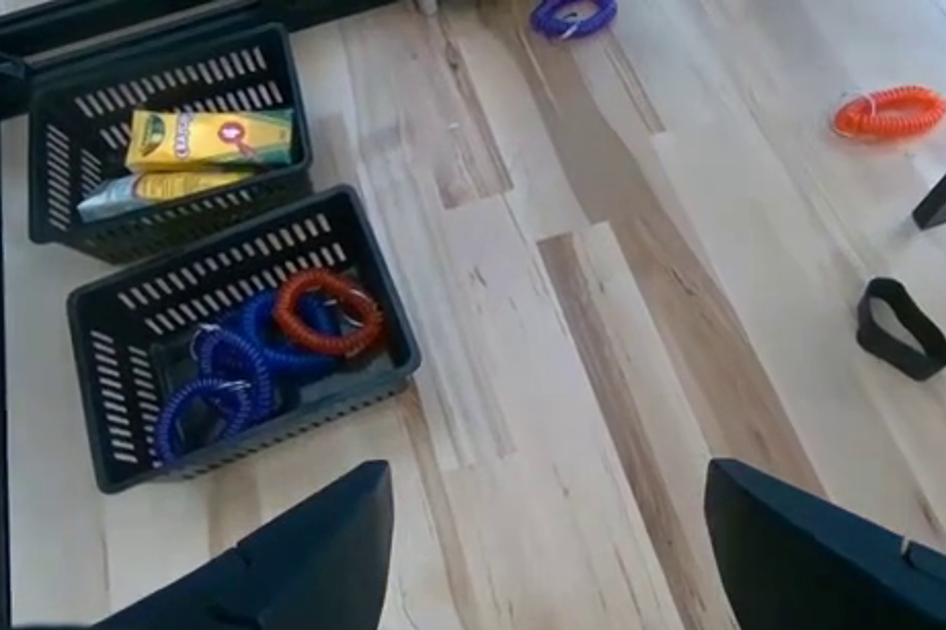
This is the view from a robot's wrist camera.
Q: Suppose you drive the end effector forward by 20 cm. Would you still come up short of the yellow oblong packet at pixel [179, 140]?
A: Yep
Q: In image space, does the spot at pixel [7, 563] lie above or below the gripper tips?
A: Below
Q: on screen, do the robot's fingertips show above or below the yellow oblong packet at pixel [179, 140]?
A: Below
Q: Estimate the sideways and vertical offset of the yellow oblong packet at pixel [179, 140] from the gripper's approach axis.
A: Left 201 mm, then up 46 mm
